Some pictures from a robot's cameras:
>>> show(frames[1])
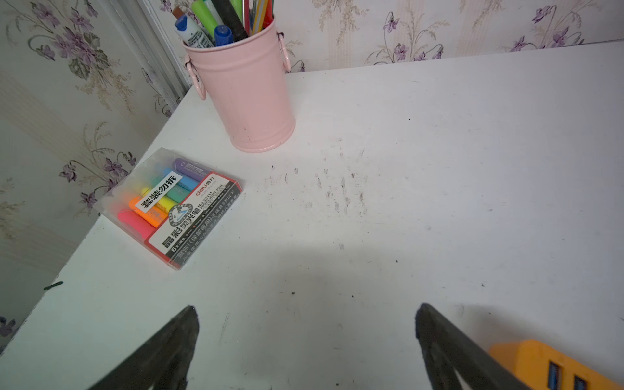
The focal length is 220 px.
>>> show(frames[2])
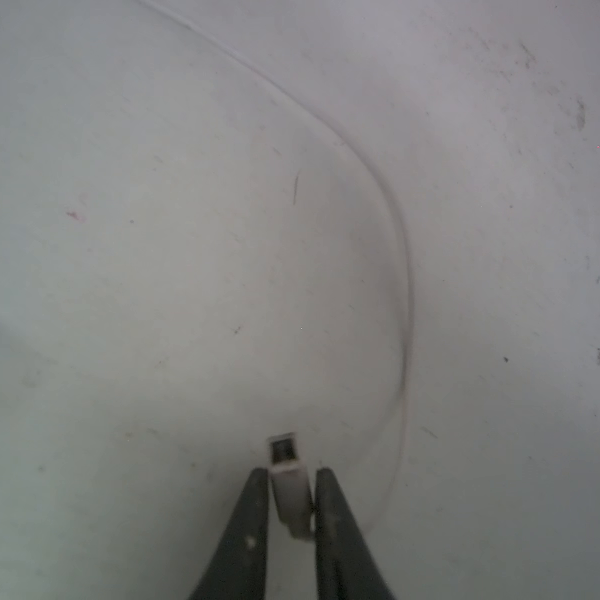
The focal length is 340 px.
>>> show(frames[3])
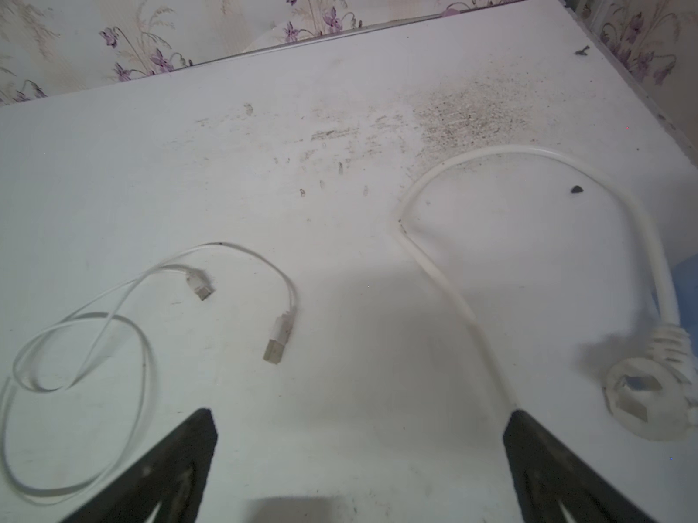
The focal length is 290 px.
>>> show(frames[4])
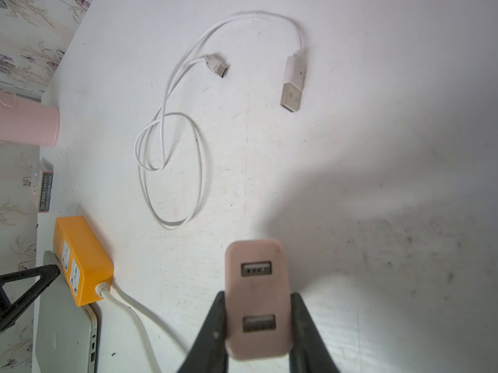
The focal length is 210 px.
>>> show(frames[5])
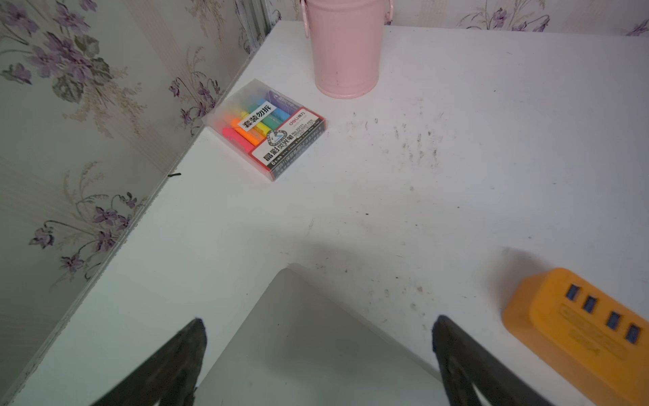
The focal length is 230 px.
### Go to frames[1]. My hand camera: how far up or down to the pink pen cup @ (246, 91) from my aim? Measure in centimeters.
up by 7.3

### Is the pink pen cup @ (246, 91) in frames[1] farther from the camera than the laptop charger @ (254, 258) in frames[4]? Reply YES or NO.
YES

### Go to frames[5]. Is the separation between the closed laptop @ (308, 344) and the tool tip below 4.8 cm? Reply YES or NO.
NO

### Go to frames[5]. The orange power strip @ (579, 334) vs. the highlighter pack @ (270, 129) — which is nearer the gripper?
orange power strip

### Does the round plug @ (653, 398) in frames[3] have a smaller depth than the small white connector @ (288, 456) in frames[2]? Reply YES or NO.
NO

